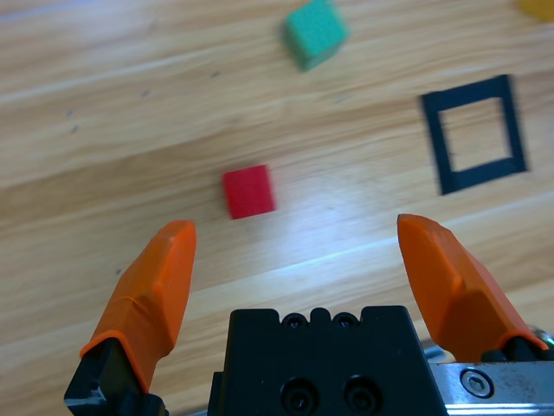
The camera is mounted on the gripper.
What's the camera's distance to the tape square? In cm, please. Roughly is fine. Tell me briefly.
Close to 34 cm.
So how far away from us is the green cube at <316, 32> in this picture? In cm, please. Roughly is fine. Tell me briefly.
It's about 28 cm away.
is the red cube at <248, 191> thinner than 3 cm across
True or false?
false
